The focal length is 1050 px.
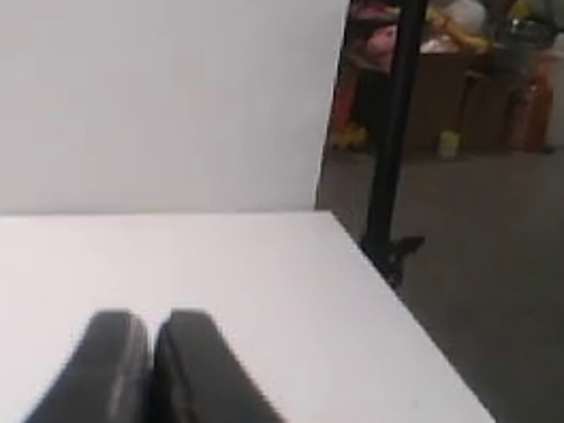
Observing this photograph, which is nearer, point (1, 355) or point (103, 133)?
point (1, 355)

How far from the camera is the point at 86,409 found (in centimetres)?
9.2

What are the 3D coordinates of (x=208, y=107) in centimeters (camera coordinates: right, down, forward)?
(-5.2, -7.4, 75.3)

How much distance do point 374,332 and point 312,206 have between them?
0.179 m

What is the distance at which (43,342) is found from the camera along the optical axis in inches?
22.93

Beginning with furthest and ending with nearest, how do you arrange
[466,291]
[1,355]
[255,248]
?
[466,291], [255,248], [1,355]

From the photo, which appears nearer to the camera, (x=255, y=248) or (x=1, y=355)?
(x=1, y=355)

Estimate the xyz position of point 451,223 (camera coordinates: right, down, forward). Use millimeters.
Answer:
(438, 28, 2857)

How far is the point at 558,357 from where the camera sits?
2267 mm

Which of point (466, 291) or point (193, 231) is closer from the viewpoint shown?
point (193, 231)

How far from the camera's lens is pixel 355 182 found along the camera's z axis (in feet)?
9.139

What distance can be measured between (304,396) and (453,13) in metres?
3.074

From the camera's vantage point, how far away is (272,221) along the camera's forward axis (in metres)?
0.779

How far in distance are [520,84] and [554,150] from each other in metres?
0.238

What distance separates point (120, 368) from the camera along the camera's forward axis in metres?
0.103

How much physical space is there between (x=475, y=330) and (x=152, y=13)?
173.5cm

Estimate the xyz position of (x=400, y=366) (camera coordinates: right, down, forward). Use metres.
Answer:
(0.065, 0.086, 0.615)

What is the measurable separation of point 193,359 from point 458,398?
0.504 metres

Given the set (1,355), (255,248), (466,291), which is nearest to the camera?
(1,355)

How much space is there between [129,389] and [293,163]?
690 mm

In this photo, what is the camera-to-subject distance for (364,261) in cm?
73.8

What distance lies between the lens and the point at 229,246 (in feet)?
2.399

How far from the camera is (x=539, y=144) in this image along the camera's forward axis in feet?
11.650
